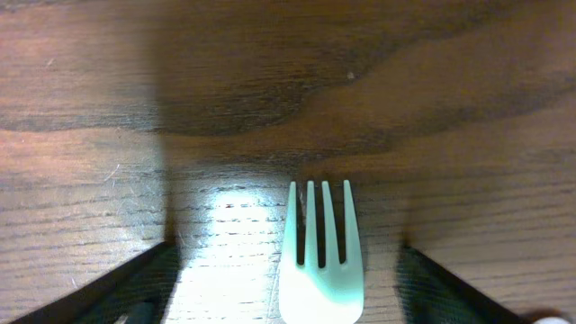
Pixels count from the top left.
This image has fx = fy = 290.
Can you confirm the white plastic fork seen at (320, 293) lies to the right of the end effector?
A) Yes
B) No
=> A
